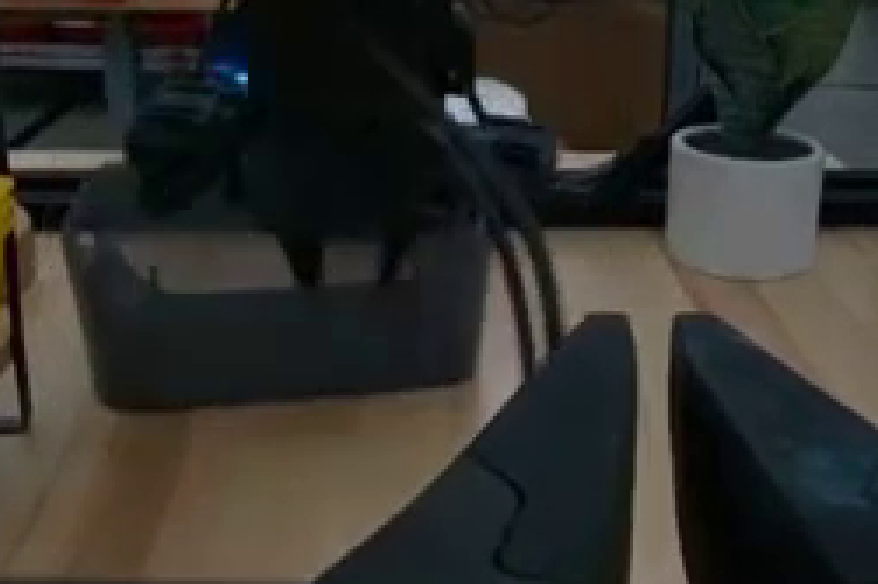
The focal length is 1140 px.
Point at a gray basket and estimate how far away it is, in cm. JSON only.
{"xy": [201, 326], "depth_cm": 50.8}
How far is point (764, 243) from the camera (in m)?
0.687
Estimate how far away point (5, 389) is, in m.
0.534
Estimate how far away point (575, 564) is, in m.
0.061
